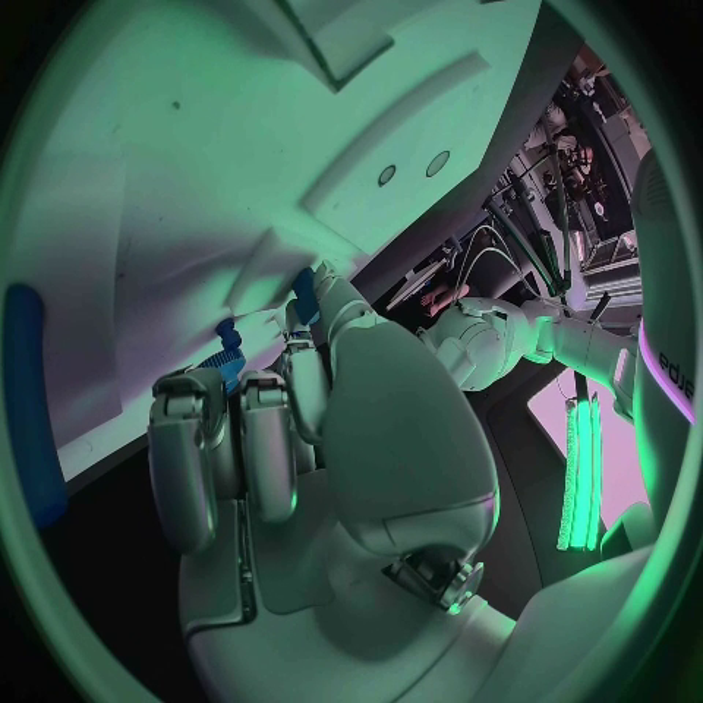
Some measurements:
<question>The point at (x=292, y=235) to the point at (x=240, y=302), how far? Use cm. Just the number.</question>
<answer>4.3</answer>
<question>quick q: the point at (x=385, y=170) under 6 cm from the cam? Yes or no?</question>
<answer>No.</answer>
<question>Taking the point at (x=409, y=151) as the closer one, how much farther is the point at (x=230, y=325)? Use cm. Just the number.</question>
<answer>4.0</answer>
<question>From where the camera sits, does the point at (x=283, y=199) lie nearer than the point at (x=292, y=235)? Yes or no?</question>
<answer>Yes.</answer>
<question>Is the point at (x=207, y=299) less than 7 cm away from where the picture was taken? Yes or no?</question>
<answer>No.</answer>
